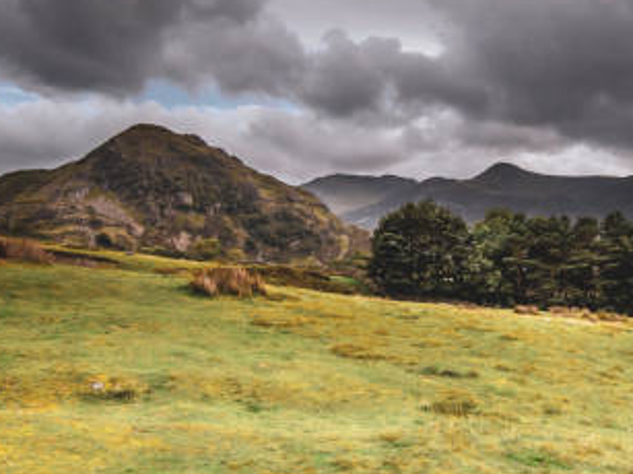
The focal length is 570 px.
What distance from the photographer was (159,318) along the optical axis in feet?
49.8

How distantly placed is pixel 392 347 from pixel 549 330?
7.38 metres

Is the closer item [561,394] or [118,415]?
[118,415]

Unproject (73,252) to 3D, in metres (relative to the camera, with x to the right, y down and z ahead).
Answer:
(-13.47, 0.86, 35.27)

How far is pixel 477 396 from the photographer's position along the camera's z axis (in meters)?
10.3

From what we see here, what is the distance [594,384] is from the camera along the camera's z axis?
11.7m

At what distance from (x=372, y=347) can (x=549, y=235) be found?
134 ft

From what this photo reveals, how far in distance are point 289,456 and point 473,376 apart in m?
6.43

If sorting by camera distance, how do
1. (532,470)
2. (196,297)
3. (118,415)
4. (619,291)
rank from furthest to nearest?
(619,291) > (196,297) > (118,415) > (532,470)

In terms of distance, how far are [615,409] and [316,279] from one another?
38.4m

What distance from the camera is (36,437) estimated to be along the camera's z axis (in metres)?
6.68

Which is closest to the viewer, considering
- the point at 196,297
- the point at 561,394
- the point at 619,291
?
the point at 561,394

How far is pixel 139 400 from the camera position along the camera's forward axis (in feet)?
29.8

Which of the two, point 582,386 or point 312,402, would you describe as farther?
point 582,386

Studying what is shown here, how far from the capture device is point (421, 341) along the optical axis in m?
15.7

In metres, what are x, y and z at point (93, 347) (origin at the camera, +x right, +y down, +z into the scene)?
(-4.08, 2.08, 11.74)

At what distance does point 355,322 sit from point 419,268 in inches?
1282

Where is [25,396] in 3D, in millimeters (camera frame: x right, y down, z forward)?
(-3933, 2215, 8812)

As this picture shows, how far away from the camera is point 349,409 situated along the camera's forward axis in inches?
367

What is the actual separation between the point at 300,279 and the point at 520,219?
24621mm

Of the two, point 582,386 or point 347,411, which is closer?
point 347,411

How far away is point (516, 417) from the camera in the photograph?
9006 millimetres

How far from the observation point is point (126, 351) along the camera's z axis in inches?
458
